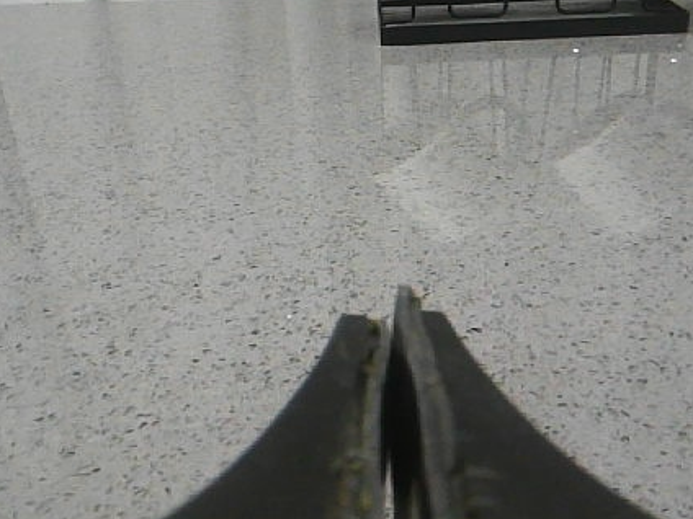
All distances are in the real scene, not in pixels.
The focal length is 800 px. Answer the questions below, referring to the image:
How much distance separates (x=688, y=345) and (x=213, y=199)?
21.0 cm

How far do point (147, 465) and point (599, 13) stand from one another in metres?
0.539

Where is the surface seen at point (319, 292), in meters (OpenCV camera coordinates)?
(-0.010, 0.012, 0.292)

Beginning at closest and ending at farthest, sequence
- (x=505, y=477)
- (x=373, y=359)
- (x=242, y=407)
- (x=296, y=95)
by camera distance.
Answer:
(x=505, y=477), (x=373, y=359), (x=242, y=407), (x=296, y=95)

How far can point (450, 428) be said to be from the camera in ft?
0.280

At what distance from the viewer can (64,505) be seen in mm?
214

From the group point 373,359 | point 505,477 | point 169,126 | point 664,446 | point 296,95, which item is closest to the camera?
point 505,477

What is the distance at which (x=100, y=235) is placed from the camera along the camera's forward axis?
1.121ft

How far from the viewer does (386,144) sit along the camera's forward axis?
0.413m

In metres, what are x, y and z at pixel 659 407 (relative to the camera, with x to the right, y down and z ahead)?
(0.088, 0.042, 0.228)

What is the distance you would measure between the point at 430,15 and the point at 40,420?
0.490 meters

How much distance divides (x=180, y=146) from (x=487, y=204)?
6.87 inches

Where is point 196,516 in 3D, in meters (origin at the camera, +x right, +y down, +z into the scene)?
(-0.012, 0.021, 0.069)

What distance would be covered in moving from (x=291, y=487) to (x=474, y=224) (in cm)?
26.5

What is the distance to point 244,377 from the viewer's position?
0.828 ft

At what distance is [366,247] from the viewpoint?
0.318 metres

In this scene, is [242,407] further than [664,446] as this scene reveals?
Yes

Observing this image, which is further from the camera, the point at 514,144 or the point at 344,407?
the point at 514,144

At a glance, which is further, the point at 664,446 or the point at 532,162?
the point at 532,162

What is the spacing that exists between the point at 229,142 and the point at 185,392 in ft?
0.678

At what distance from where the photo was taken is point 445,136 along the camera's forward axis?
1.367 feet

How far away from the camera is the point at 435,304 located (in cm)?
28.0

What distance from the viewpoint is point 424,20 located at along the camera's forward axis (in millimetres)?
621
